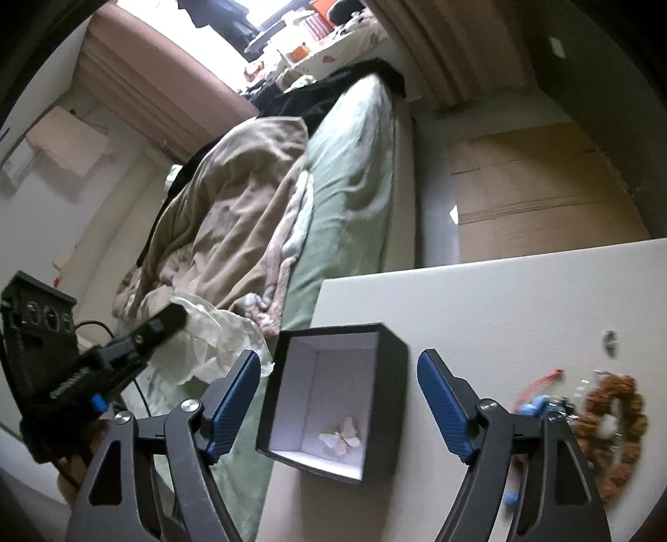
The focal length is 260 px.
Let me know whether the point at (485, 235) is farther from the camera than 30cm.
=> Yes
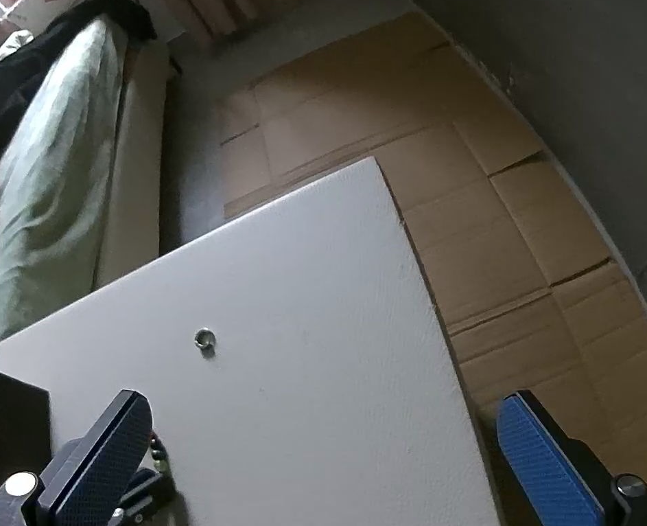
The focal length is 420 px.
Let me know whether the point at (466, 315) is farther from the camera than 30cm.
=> Yes
